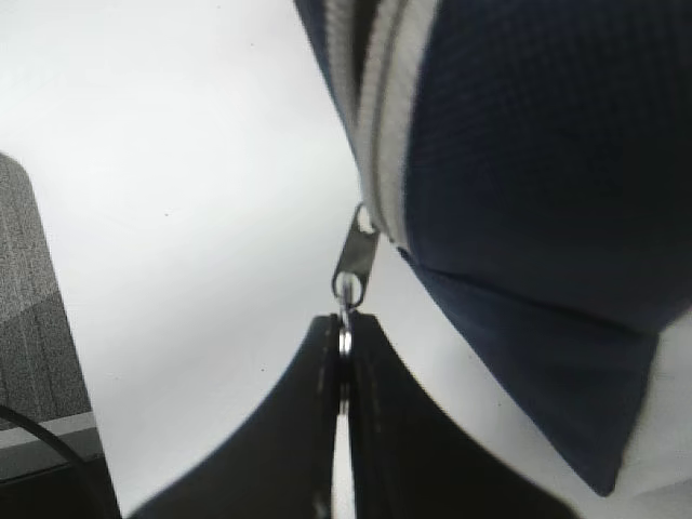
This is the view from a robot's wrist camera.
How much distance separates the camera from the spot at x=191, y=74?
0.311 meters
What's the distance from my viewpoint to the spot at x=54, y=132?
0.314 meters
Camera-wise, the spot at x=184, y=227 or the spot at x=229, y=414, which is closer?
the spot at x=229, y=414
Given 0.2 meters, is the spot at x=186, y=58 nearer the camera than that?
no
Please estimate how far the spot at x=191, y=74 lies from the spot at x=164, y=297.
0.139 meters
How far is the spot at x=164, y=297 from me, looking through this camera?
0.249 meters
